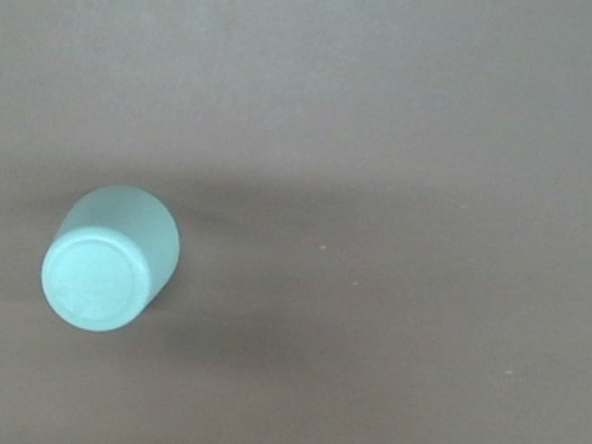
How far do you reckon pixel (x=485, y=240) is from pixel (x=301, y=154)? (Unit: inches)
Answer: about 5.1 inches
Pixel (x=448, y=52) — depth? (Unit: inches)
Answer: about 15.8 inches
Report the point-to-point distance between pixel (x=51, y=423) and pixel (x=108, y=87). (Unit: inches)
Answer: about 9.0 inches
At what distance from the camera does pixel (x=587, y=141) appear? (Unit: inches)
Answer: about 16.6 inches
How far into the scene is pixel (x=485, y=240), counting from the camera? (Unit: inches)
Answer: about 16.8 inches
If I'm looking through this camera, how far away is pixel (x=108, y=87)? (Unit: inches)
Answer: about 15.1 inches
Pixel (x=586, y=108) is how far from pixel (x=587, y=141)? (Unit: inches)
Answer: about 0.8 inches
